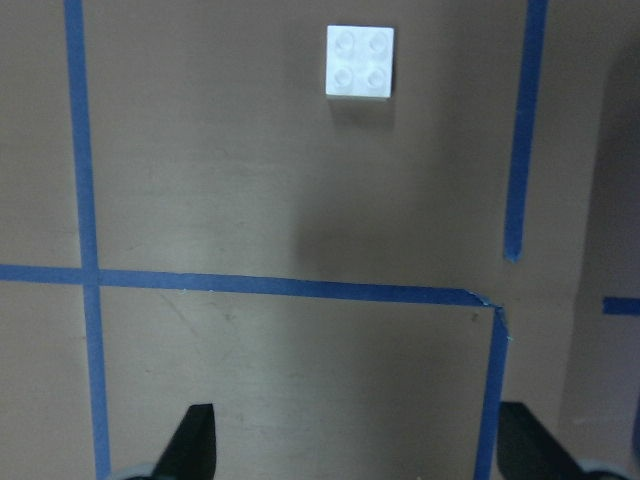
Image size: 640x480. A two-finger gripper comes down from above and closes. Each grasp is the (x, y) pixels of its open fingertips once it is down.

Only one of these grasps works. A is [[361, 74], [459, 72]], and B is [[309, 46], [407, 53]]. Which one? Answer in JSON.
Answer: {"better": "B", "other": "finger_hits_object"}

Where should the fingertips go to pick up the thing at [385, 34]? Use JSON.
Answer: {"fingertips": [[305, 65], [410, 68]]}

